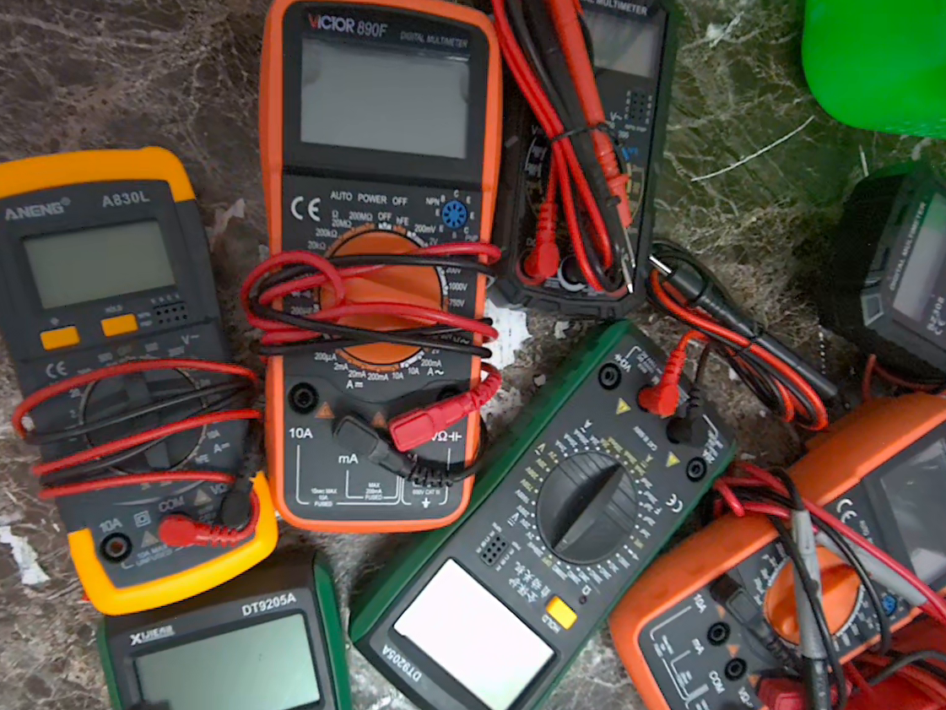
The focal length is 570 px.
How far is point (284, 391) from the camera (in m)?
0.194
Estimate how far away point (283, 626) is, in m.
0.217
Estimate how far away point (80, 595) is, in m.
0.229
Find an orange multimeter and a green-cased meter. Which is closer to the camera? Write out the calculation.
Orange multimeter: at (382, 72), depth ≈ 18.8 cm
Green-cased meter: at (235, 656), depth ≈ 21.4 cm
Depths: 18.8 < 21.4
Answer: orange multimeter
